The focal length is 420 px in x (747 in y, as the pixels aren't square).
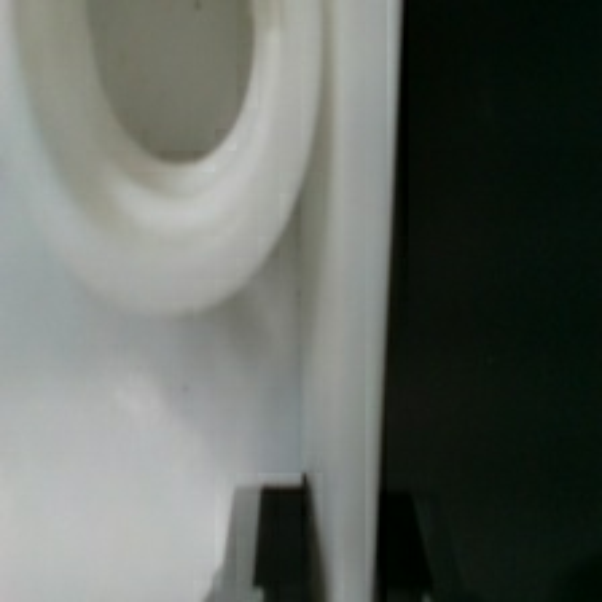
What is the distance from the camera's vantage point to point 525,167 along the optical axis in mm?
96

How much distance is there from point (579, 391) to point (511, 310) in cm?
3.0

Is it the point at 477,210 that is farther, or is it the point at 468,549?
the point at 468,549

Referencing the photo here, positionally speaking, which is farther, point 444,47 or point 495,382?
point 495,382

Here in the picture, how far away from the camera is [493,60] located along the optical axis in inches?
3.46

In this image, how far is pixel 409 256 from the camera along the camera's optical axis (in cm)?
9.4

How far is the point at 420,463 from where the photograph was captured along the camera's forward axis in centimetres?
10.8

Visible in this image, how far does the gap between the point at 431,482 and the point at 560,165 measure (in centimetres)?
5.3

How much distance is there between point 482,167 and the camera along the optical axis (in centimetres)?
9.3

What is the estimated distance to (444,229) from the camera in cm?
9.4

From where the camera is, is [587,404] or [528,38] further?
[587,404]

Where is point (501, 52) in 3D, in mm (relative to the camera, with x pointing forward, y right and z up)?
(88, 40, 28)

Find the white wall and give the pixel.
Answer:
[345,270]

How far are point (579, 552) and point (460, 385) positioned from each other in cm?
6.3

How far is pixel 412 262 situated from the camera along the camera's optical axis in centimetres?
9.4

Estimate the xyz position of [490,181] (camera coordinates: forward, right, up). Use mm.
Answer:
(94, 41, 14)

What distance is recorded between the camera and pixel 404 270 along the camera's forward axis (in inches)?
3.72

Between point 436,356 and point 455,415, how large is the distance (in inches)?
0.48

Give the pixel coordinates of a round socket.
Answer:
[162, 135]
